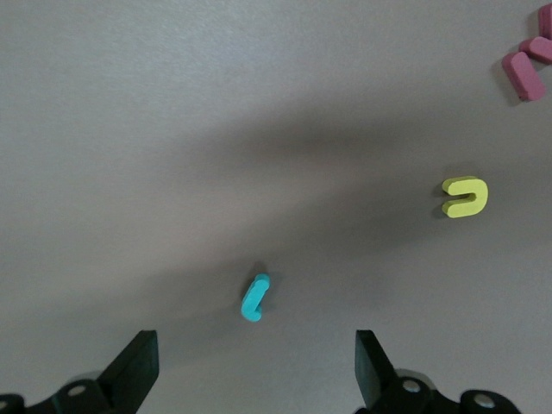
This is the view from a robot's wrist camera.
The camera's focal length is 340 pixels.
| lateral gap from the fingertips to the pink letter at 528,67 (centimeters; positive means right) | 14.3 |
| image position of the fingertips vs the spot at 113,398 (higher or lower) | higher |
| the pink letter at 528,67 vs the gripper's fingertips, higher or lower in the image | higher |
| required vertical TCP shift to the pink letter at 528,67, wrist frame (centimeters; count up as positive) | 13.7 |
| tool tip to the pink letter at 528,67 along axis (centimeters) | 2.5 |
